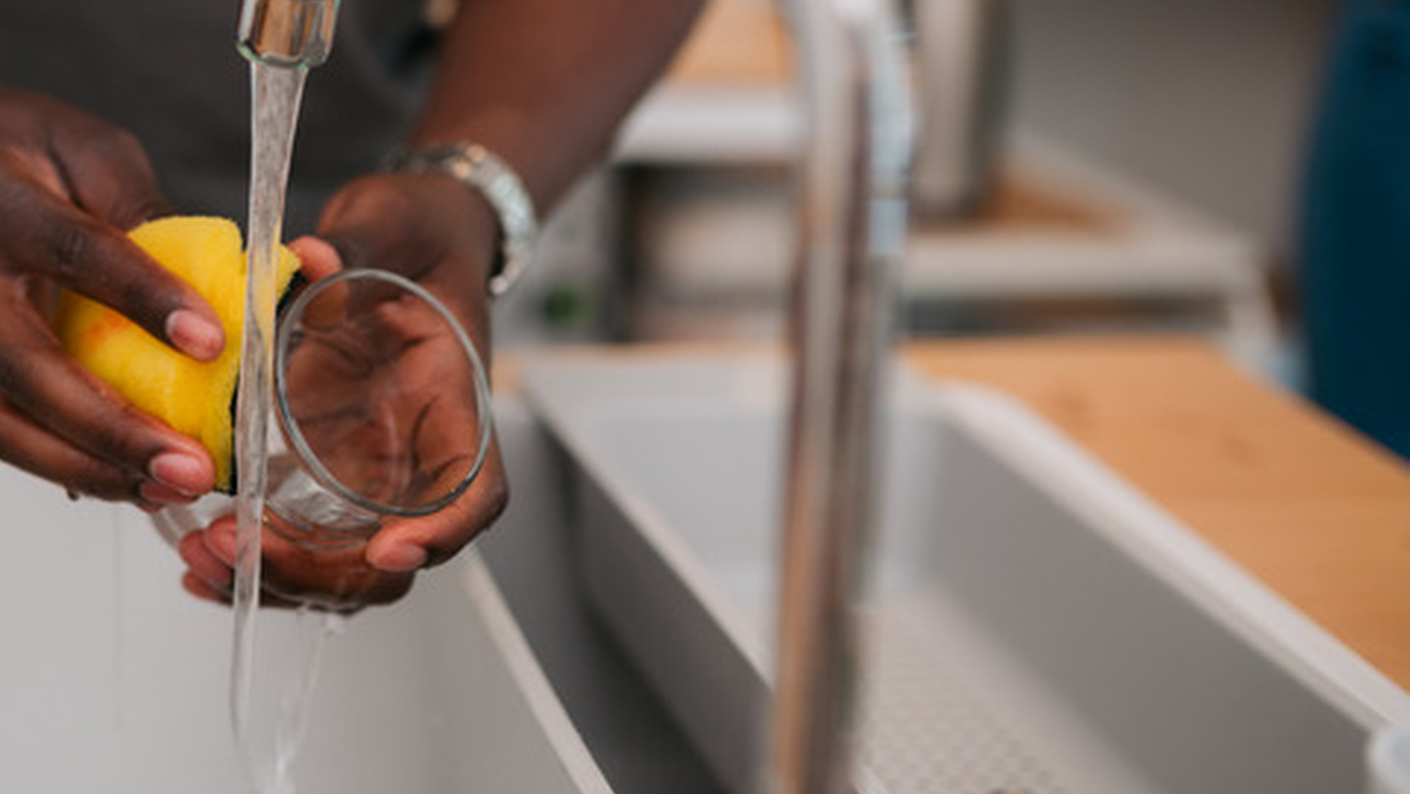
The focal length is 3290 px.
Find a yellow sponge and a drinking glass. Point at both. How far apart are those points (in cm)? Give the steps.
Yellow sponge: pixel (159, 361), depth ≈ 96.0 cm
Drinking glass: pixel (362, 414), depth ≈ 98.8 cm
Gap across the image ≈ 6.2 cm
Depth gap = 98.8 - 96.0 = 2.8 cm
Distance = sqrt(gap across the image^2 + depth gap^2) = sqrt(6.2^2 + 2.8^2) = 6.8 cm
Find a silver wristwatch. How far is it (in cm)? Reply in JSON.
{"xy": [488, 188], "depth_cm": 113.4}
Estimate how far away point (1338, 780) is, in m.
1.033
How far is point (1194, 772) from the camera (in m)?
1.113
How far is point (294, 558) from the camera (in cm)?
96.3
